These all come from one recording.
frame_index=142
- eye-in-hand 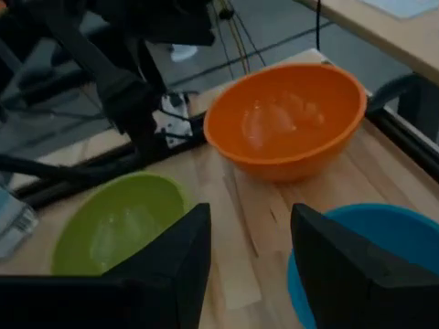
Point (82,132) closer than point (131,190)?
no
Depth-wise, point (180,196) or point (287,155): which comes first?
point (180,196)
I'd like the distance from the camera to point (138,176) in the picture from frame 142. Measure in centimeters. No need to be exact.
43 centimetres
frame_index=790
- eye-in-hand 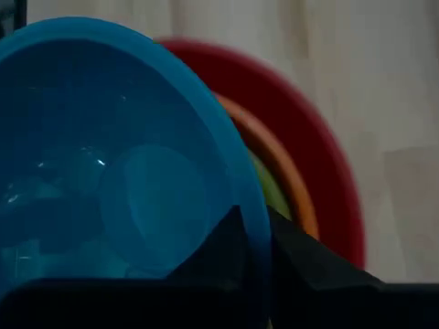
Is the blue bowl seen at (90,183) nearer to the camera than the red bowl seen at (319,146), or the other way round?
the blue bowl
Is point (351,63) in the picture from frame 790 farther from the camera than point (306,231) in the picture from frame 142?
yes
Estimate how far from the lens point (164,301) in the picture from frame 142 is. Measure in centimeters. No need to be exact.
5 centimetres
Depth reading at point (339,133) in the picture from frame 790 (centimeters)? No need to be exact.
28 centimetres
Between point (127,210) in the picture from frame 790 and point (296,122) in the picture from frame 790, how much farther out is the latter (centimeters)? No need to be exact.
4 centimetres
